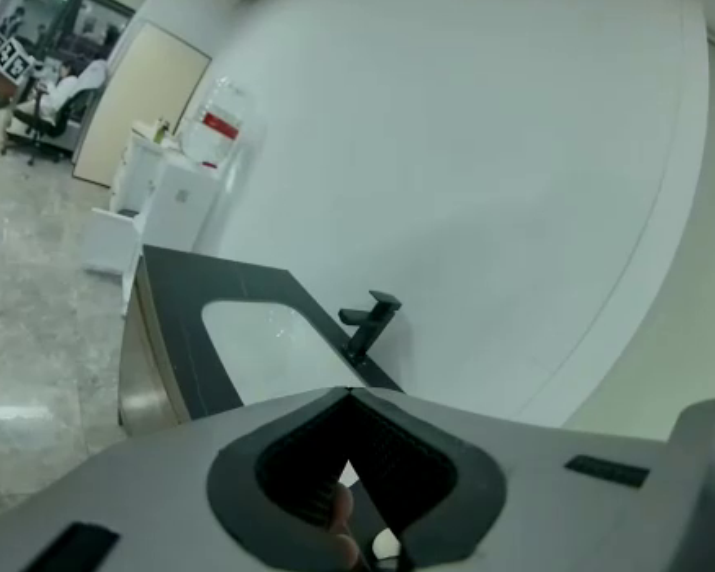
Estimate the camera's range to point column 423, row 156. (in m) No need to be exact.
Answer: 0.61 meters.
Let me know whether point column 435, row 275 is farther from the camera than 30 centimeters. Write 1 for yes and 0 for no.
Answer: 1
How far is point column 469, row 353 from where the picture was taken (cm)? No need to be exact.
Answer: Estimated at 53 centimeters.
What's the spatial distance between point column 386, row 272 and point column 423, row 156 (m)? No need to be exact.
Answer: I get 0.34 meters.
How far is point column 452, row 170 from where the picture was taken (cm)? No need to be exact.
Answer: 57 centimeters.
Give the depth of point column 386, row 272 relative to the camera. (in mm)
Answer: Maybe 649 millimeters.
